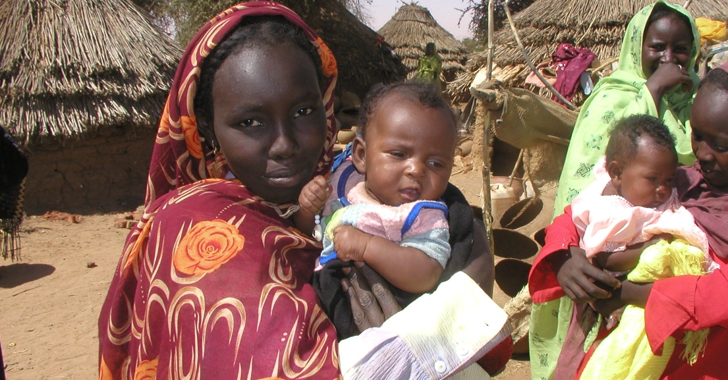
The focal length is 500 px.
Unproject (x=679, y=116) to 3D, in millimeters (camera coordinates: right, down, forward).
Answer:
(1659, -384, 2615)

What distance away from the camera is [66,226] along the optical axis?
753 centimetres

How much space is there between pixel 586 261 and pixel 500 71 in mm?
8318

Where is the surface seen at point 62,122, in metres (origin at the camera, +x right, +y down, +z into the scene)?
(-4.51, -1.01, 7.60)

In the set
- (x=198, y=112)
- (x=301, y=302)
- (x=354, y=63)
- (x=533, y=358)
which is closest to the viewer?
(x=301, y=302)

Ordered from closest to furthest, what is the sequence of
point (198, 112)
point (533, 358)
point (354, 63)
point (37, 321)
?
point (198, 112), point (533, 358), point (37, 321), point (354, 63)

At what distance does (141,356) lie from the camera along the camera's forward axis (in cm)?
128

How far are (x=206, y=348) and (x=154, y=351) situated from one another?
265 millimetres

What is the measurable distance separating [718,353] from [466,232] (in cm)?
108

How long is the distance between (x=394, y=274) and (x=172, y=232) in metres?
0.57

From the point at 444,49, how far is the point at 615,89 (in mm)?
17953

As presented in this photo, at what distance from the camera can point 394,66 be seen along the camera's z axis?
1572 centimetres

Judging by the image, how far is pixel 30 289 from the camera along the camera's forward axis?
5504mm

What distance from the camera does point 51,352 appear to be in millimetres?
4344

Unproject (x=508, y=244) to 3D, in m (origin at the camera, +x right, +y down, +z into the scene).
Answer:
(1.52, 0.57, 5.26)

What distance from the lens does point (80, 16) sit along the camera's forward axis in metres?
7.75

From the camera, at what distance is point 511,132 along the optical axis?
3.67 m

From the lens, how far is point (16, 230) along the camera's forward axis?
3.13 meters

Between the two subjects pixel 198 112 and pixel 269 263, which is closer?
pixel 269 263

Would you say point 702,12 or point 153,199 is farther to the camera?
point 702,12

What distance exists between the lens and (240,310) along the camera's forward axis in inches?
43.1

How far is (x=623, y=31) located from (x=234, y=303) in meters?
9.84

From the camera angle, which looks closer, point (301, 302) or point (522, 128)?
point (301, 302)
